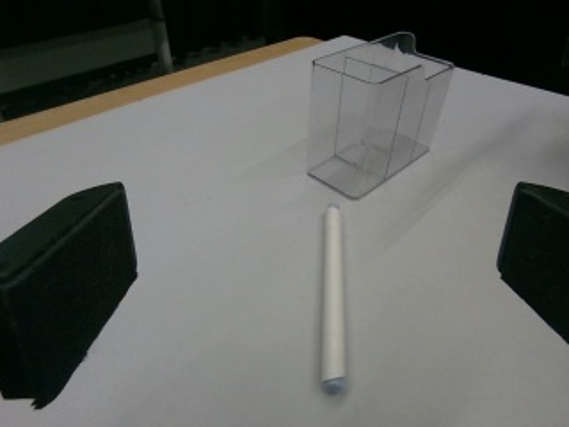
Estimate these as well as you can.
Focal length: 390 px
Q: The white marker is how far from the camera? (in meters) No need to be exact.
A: 0.24 m
